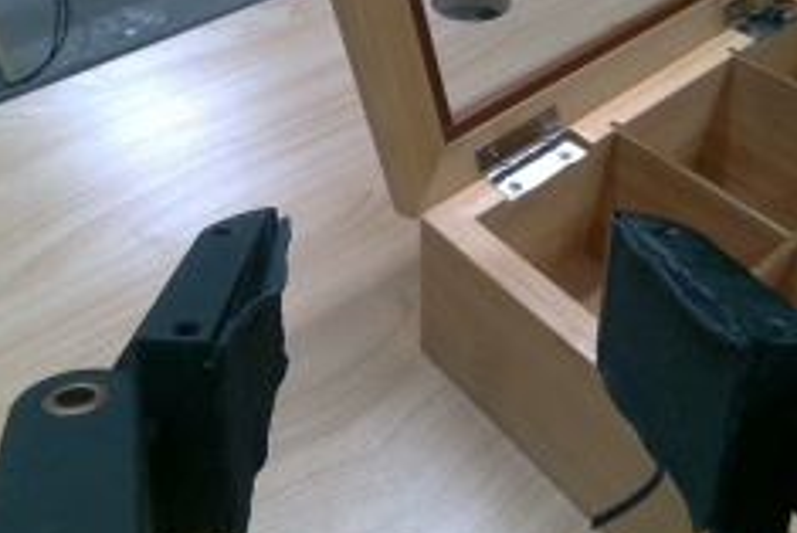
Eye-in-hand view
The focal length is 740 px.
Q1. The silver hinge at pixel [537, 151] — depth?
A1. Roughly 25.0 cm.

Q2. Judging by the image, how wide do you think the silver hinge at pixel [537, 151] is?
A2. Roughly 1.8 cm.

Q3. How far does the box lie from the point of view of this shot?
A3. Roughly 26.4 cm.

Q4. What distance separates the silver hinge at pixel [537, 151] from the box at pixel [612, 62]?
A4. Roughly 4.7 cm.

